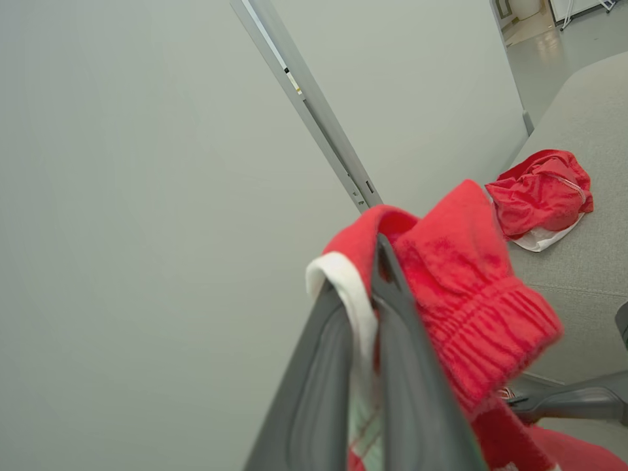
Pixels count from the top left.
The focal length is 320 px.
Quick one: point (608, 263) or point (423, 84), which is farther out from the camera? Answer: point (423, 84)
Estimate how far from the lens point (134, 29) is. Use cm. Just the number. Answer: 52.0
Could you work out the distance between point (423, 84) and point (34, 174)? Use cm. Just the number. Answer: 91.1
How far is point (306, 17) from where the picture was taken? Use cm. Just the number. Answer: 69.1
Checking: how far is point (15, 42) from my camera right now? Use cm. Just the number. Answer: 44.3
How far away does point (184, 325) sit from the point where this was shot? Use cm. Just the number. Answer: 58.5
